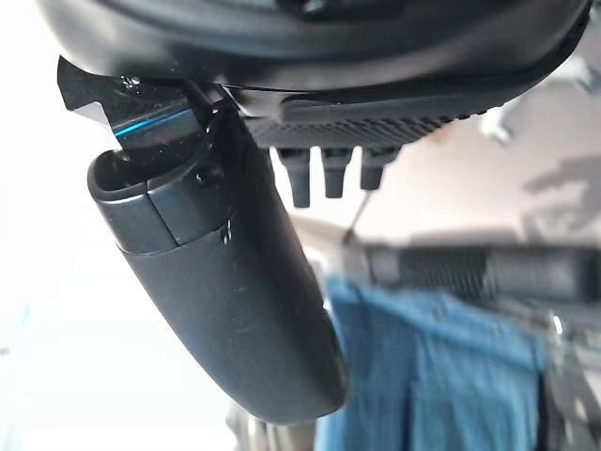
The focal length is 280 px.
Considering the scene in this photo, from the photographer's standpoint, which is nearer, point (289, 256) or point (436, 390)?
point (289, 256)

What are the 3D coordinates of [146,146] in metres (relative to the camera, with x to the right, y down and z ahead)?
(-0.029, -0.017, 0.054)

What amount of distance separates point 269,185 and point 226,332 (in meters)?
0.038

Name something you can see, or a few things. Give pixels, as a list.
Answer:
- black grip (470,272)

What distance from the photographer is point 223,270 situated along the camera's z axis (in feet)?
0.203

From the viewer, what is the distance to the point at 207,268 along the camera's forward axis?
0.201 ft

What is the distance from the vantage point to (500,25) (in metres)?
0.045

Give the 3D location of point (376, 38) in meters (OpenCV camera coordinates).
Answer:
(0.012, -0.030, 0.044)

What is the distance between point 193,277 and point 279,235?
22 millimetres

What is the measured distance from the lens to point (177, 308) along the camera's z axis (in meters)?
0.067

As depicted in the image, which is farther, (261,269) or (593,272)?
(593,272)

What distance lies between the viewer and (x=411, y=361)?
0.277 metres

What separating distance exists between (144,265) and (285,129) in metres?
0.048

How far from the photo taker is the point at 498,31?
0.046 meters

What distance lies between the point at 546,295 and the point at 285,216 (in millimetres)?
97

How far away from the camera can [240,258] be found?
0.062 m

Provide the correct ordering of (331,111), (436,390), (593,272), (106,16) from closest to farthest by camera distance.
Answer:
1. (106,16)
2. (331,111)
3. (593,272)
4. (436,390)

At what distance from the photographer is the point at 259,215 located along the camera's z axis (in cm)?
6.4
